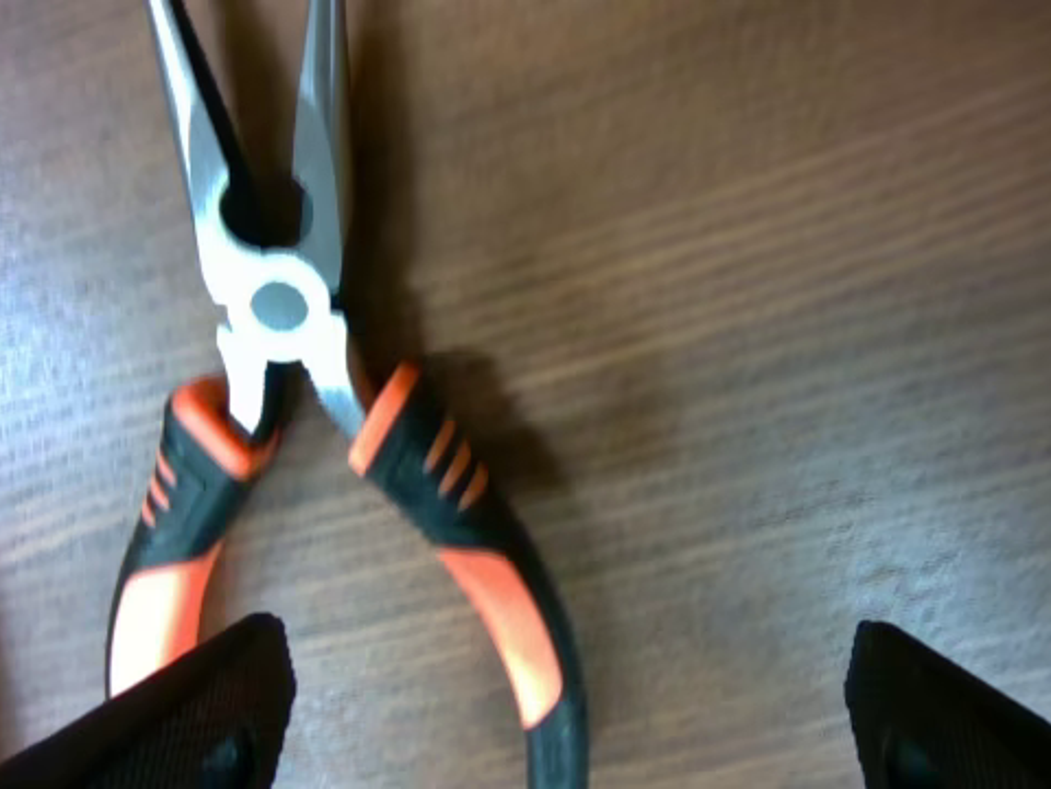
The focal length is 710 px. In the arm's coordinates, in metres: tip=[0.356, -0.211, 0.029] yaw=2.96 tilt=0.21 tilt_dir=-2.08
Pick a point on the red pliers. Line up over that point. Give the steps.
Red pliers: pixel (272, 283)
Spot straight below the gripper: (554, 524)
Gap right in the picture ≈ -0.045 m
Gap up in the picture ≈ 0.047 m
Picture right, in the arm's axes = (cos(yaw), sin(yaw)) = (cos(2.96), sin(2.96)) = (-0.984, 0.181)
Picture up, in the arm's axes = (-sin(yaw), cos(yaw)) = (-0.181, -0.984)
Move = gap right * picture right + gap up * picture up = -0.045 * (-0.984, 0.181) + 0.047 * (-0.181, -0.984) = (0.036, -0.054) m
New position = tip + move = (0.356, -0.211) + (0.036, -0.054) = (0.392, -0.265) m
Length of the move = sqrt(0.036^2 + (-0.054)^2) = 0.065 m
Already lined up (within 0.02 m)? 0.065 >= 0.02, so no
